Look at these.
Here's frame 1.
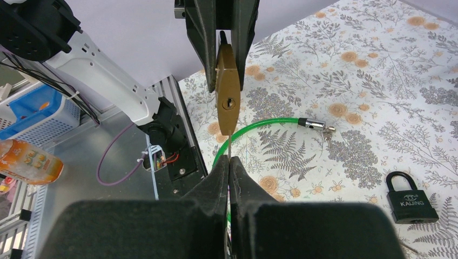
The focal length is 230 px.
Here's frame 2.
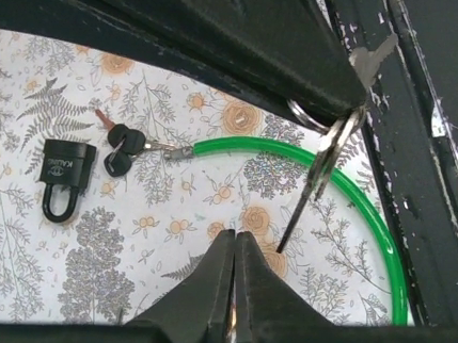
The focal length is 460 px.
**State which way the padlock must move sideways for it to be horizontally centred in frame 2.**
Right

